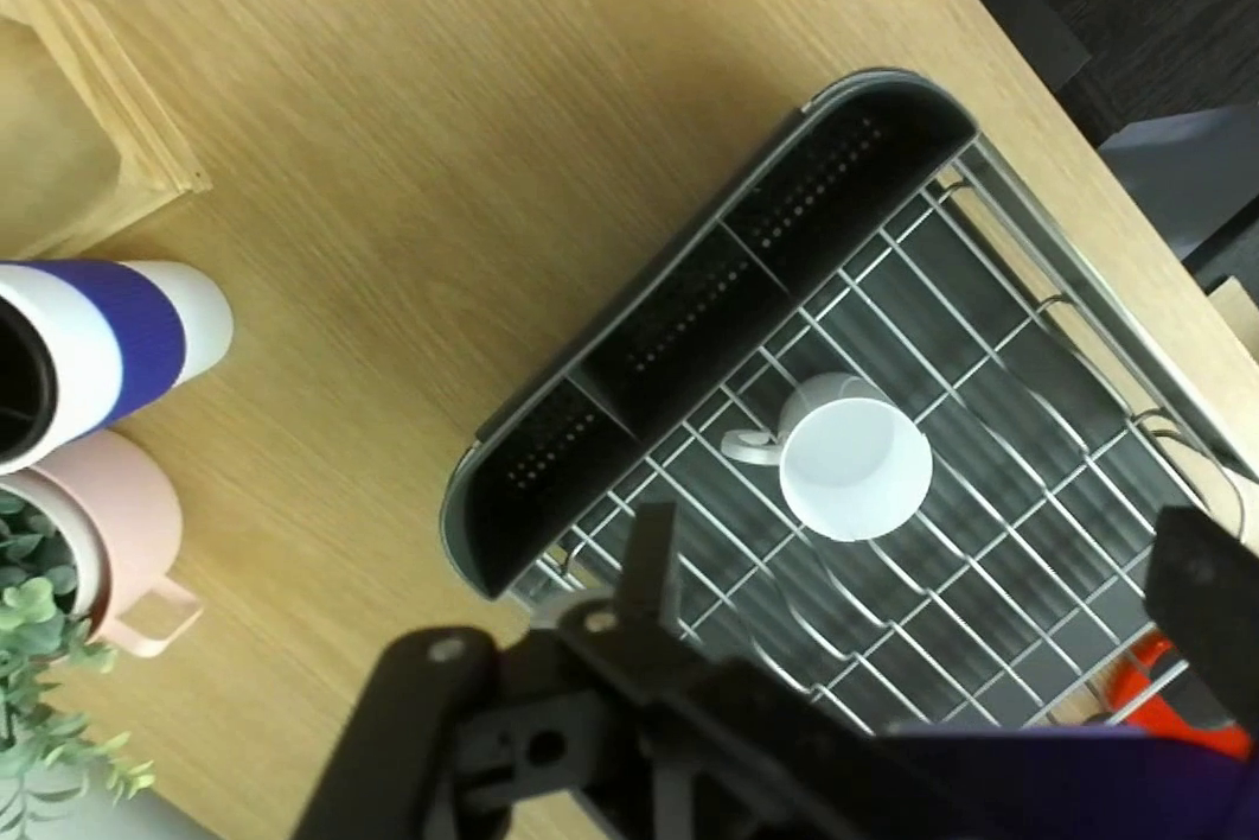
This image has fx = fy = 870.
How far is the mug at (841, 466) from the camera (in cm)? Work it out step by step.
Physical size ≈ 7.3 cm
Endpoints: (796, 517), (895, 407)
Size in the image = √((895 − 796)² + (517 − 407)²) = 148 px
Depth = focal length × physical size / size in the image = 870 × 7.3 / 148 = 42.9 cm
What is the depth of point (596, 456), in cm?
44.6
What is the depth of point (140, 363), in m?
0.41
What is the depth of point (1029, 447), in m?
0.53
